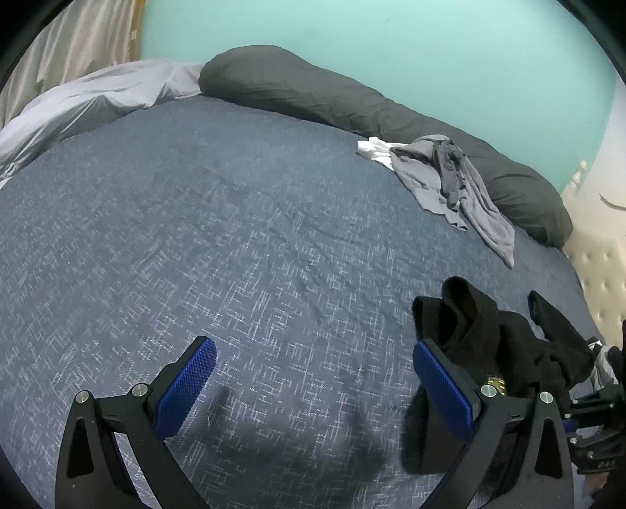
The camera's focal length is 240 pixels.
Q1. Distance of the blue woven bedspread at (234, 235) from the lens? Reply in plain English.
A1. 10.8 in.

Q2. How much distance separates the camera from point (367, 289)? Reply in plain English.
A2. It's roughly 10.9 in from the lens.

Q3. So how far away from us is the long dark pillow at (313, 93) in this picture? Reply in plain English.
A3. 25.7 in from the camera.

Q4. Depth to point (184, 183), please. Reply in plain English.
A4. Looks like 12.5 in.

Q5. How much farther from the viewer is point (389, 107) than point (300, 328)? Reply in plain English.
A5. 19.3 in behind.

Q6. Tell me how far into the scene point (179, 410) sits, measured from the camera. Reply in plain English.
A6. It's 2.6 in away.

